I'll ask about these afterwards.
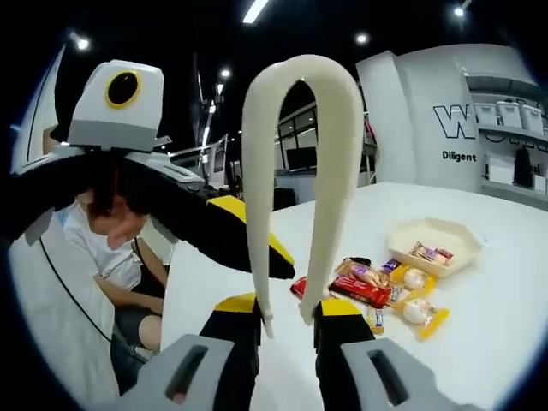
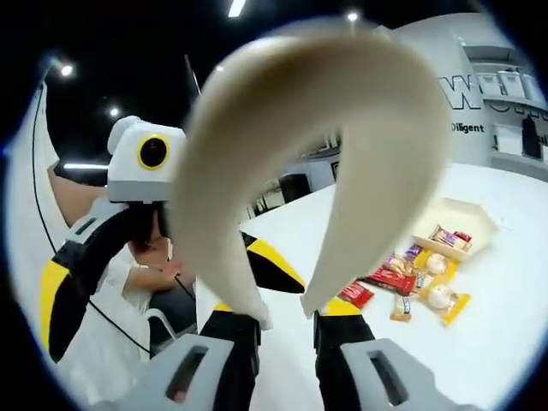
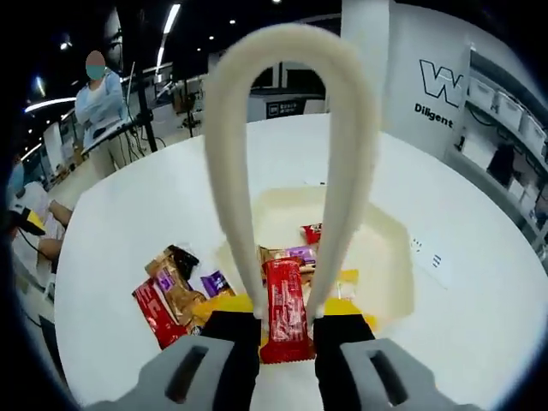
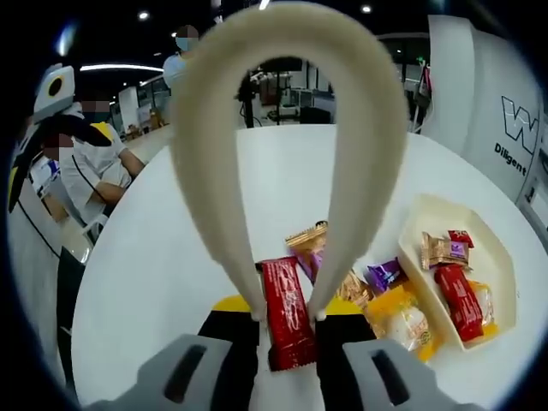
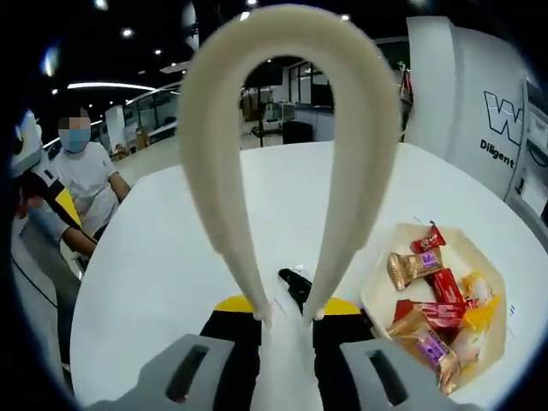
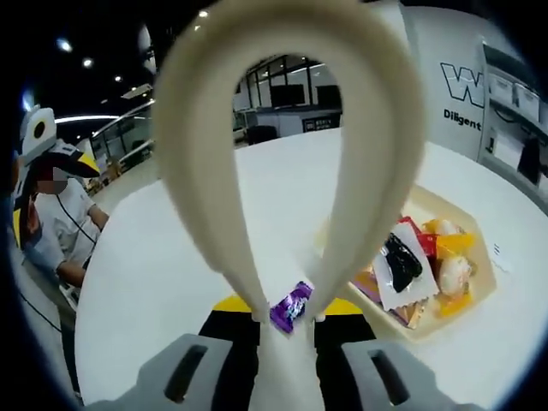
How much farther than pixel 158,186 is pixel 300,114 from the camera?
About 56 in.

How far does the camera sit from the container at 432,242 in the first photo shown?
About 11 in.

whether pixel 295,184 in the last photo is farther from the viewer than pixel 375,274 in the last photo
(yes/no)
Yes.

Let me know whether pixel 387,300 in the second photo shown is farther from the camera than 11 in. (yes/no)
No.

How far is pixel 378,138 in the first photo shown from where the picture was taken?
About 86 in.

